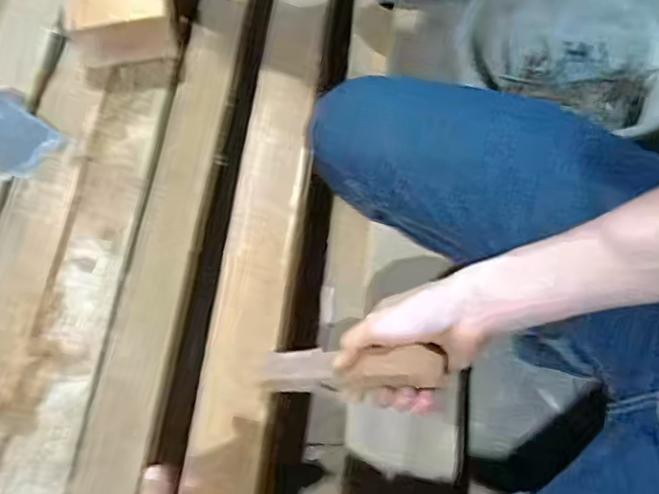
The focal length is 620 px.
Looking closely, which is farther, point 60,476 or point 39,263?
point 39,263

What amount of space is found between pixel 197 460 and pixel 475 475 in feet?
1.06

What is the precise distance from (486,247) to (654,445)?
19.6 centimetres

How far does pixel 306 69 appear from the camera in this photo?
2.715ft

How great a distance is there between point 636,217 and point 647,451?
0.17 meters

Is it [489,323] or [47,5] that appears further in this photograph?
[47,5]

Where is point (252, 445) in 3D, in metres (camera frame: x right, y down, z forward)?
(-0.073, 0.200, 0.647)

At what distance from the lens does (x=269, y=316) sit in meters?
0.72

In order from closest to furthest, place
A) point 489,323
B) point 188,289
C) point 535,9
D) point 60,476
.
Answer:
point 489,323, point 60,476, point 188,289, point 535,9

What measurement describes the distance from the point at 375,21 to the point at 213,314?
21.63 inches

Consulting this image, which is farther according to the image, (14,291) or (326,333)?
(326,333)

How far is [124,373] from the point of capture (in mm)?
679

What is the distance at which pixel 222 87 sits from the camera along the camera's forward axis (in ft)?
2.73

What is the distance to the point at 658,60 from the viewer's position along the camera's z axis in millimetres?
773

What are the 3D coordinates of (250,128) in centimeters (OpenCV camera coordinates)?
(-9.8, -15.6, 82.3)

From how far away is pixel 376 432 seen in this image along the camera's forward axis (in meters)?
0.66

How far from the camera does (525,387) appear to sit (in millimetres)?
743

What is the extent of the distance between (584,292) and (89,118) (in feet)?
2.08

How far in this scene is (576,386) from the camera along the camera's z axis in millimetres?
732

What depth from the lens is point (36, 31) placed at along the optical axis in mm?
897

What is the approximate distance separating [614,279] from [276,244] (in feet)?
1.36

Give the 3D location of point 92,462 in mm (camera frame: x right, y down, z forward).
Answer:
(-225, 208, 641)

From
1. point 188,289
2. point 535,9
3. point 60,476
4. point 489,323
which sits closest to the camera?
point 489,323
